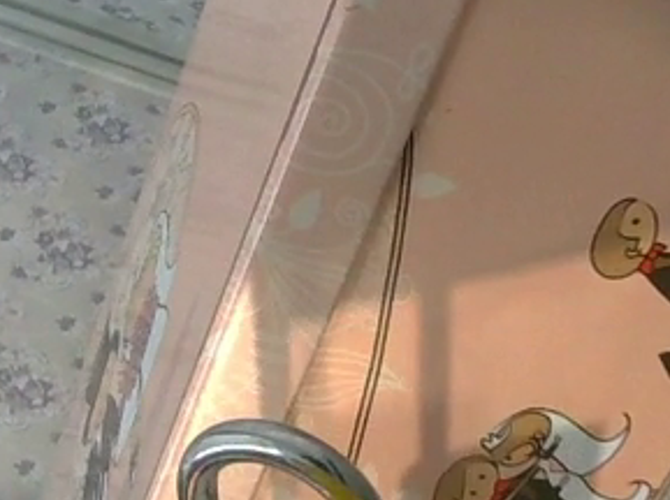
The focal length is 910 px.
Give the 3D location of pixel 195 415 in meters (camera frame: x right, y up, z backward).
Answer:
(-0.020, -0.023, -0.129)

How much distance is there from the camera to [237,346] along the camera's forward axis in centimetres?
12.4

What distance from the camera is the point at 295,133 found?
0.115 meters

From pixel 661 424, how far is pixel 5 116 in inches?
28.01

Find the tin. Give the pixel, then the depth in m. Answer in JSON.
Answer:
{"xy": [596, 135], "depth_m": 0.122}

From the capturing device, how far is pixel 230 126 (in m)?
0.160

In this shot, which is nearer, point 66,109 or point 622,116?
point 622,116

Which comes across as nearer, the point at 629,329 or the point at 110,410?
the point at 629,329

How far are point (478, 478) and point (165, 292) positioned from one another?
73 mm

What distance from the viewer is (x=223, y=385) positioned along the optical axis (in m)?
0.127

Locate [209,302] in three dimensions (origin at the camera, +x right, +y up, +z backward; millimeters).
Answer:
(-18, -8, -133)

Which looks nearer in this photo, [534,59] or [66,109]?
[534,59]

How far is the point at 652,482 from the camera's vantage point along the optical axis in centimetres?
15.2

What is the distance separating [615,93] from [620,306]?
3.4cm

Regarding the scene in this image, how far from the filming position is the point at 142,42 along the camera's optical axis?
0.793 metres

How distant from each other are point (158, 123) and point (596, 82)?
721 mm

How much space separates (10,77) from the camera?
0.771m

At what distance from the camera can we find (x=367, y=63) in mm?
112

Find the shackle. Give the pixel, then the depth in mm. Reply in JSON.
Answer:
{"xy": [274, 436], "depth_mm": 89}
